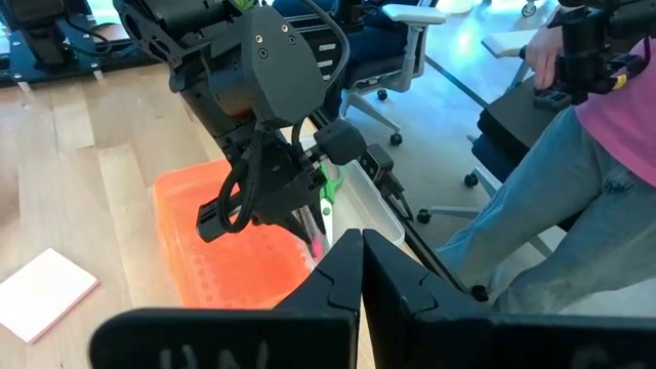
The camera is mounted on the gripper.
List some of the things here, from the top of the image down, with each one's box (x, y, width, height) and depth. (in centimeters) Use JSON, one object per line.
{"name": "office chair", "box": [273, 0, 173, 146], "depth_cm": 142.2}
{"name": "office chair", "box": [417, 30, 160, 261], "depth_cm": 103.7}
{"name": "clear plastic bin", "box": [301, 137, 104, 110], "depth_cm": 48.4}
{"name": "white sticky note pad", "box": [0, 249, 98, 94], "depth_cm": 34.6}

